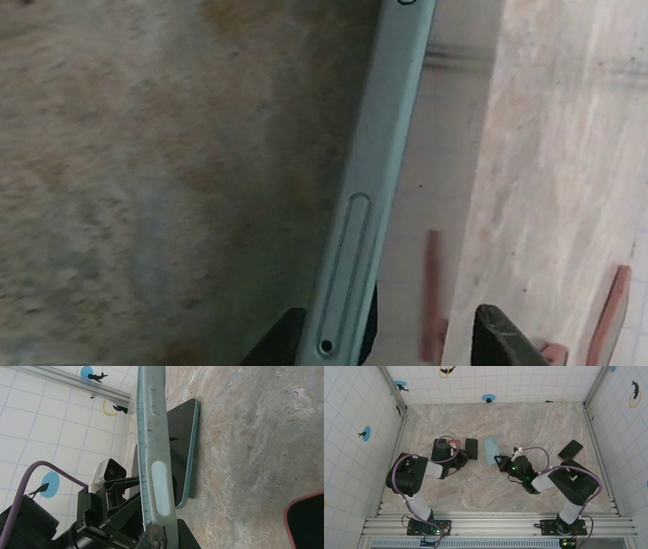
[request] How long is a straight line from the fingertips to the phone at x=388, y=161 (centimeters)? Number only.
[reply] 3.9
